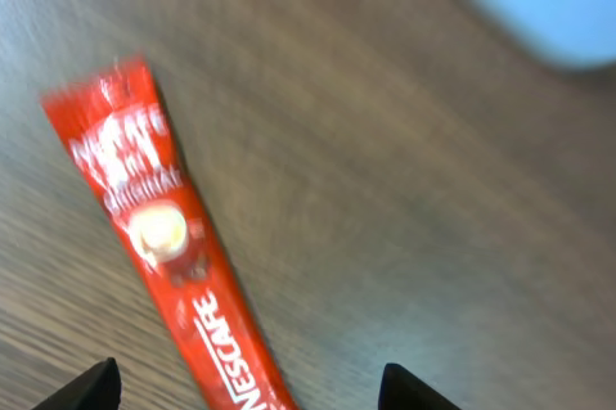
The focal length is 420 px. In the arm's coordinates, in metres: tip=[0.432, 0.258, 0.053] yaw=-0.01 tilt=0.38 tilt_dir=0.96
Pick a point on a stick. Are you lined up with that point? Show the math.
Stick: at (183, 309)
Spot straight below the gripper: (215, 309)
Offset right in the picture: about -0.011 m
Offset up in the picture: about 0.001 m
Picture right, in the arm's axes = (cos(yaw), sin(yaw)) = (cos(-0.01), sin(-0.01)) = (1.000, -0.010)
Picture up, in the arm's axes = (-sin(yaw), cos(yaw)) = (0.010, 1.000)
Move = offset right * picture right + offset up * picture up = -0.011 * (1.000, -0.010) + 0.001 * (0.010, 1.000) = (-0.011, 0.001) m
New position = tip + move = (0.432, 0.258) + (-0.011, 0.001) = (0.421, 0.259) m
Length of the move = sqrt((-0.011)^2 + 0.001^2) = 0.011 m
Lined up (within 0.02 m)? 0.011 < 0.02, so yes
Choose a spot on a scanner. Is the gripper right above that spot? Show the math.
Scanner: at (581, 26)
Spot straight below the gripper: (215, 309)
Offset right in the picture: about 0.152 m
Offset up in the picture: about 0.109 m
Picture right, in the arm's axes = (cos(yaw), sin(yaw)) = (cos(-0.01), sin(-0.01)) = (1.000, -0.010)
Picture up, in the arm's axes = (-sin(yaw), cos(yaw)) = (0.010, 1.000)
Move = offset right * picture right + offset up * picture up = 0.152 * (1.000, -0.010) + 0.109 * (0.010, 1.000) = (0.153, 0.107) m
New position = tip + move = (0.432, 0.258) + (0.153, 0.107) = (0.585, 0.365) m
Length of the move = sqrt(0.153^2 + 0.107^2) = 0.187 m
Lined up (within 0.02 m)? 0.187 >= 0.02, so no
